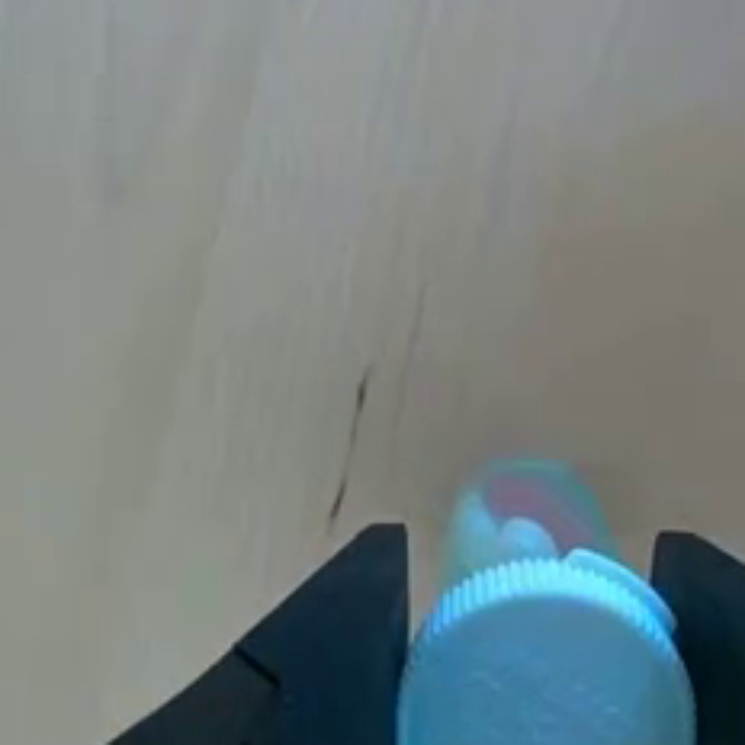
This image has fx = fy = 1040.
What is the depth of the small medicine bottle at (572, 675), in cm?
8.7
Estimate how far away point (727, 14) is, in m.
0.140
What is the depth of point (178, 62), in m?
0.147
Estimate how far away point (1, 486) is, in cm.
15.7
